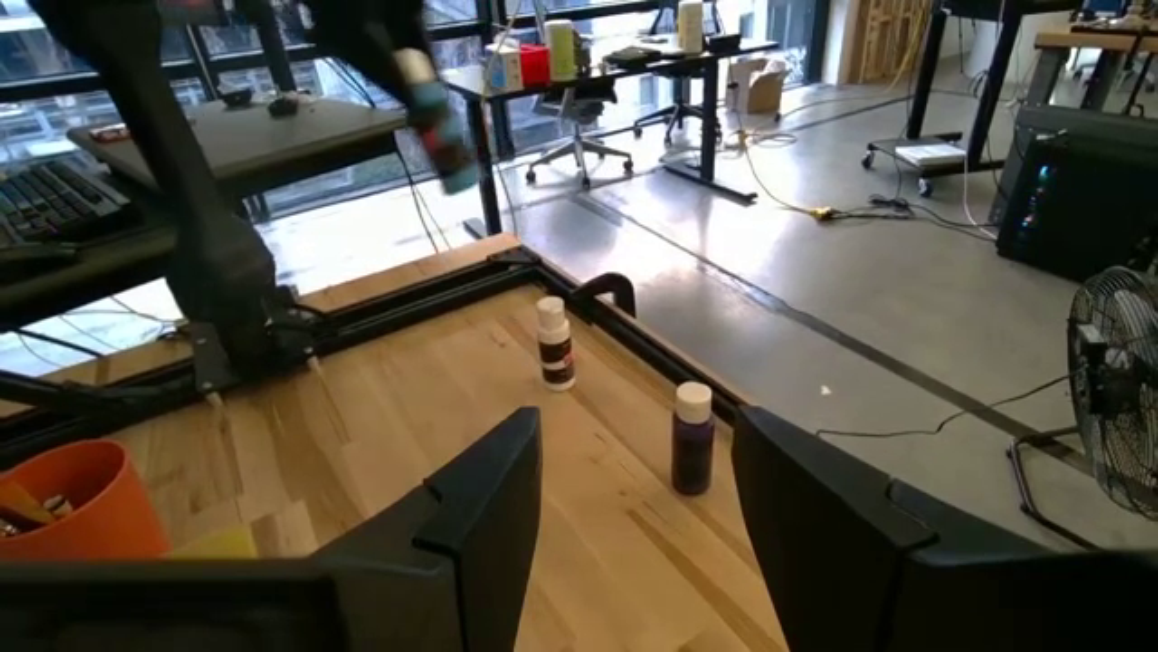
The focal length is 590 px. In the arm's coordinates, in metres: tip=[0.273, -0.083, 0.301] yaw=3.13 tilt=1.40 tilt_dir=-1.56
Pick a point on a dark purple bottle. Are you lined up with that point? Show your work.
Dark purple bottle: pixel (693, 424)
Where the gripper would land if lowered vertically: below the picture
Offset right in the picture ≈ 0.042 m
Offset up in the picture ≈ 0.268 m
Picture right, in the arm's axes = (cos(yaw), sin(yaw)) = (cos(3.13), sin(3.13)) = (-1.000, 0.012)
Picture up, in the arm's axes = (-sin(yaw), cos(yaw)) = (-0.012, -1.000)
Move = offset right × picture right + offset up × picture up = 0.042 × (-1.000, 0.012) + 0.268 × (-0.012, -1.000) = (-0.045, -0.267) m
Goal = tip + move = (0.273, -0.083) + (-0.045, -0.267) = (0.228, -0.350) m
Distance to move = √((-0.045)² + (-0.267)²) = 0.271 m
Lined up (within 0.02 m)? 0.271 ≥ 0.02, so no
